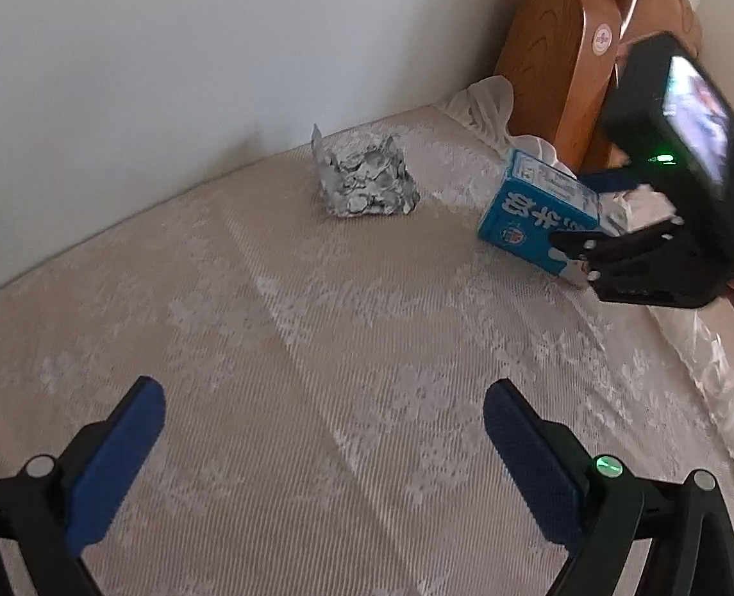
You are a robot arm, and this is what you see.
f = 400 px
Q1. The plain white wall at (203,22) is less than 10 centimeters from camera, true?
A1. no

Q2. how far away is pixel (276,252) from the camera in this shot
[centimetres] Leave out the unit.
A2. 25.9

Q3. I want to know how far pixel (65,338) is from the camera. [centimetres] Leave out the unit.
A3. 19.9

